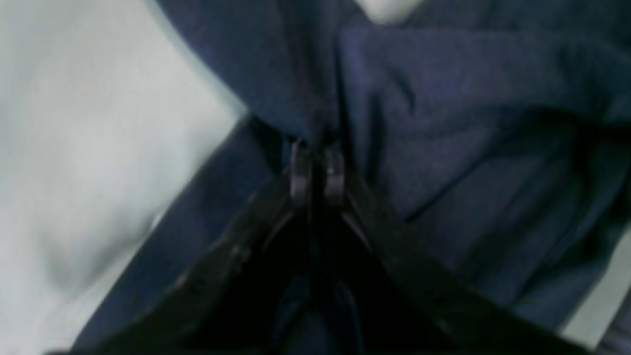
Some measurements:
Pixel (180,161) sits 120 mm from the camera.
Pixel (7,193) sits 109 mm from the camera.
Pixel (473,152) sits 135 mm from the camera.
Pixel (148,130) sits 118 mm from the camera.
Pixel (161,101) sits 119 mm from the camera.
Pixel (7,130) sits 110 mm from the camera.
